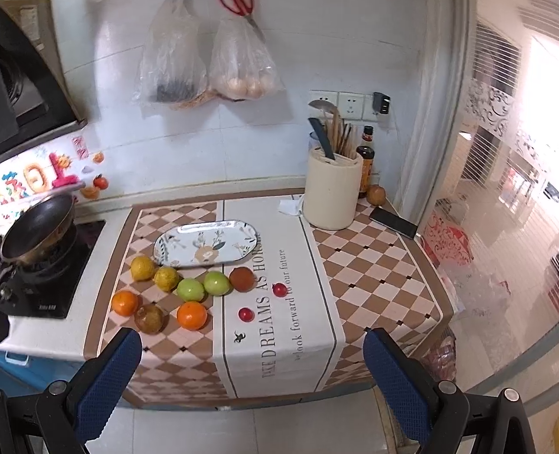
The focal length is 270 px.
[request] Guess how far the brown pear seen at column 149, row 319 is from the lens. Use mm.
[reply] 473 millimetres
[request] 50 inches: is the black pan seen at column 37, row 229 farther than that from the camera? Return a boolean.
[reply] false
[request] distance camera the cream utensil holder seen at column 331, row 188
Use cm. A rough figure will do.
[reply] 68 centimetres
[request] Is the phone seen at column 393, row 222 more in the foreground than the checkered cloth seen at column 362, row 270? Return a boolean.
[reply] false
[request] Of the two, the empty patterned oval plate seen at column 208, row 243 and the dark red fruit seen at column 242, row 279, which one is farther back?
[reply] the empty patterned oval plate
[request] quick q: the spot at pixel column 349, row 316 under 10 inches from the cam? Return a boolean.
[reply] false
